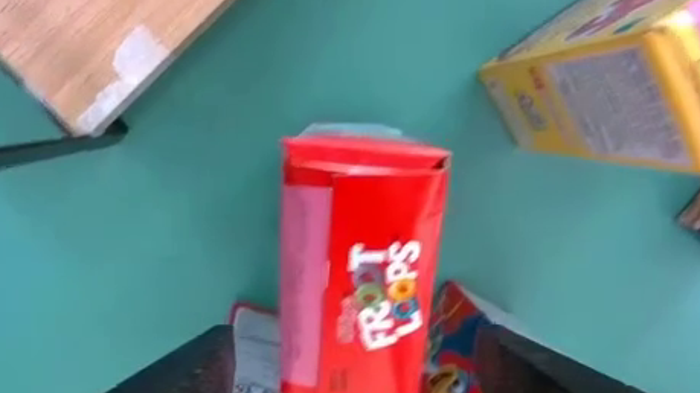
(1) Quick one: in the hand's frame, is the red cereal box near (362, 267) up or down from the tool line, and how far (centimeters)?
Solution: up 0.9 cm
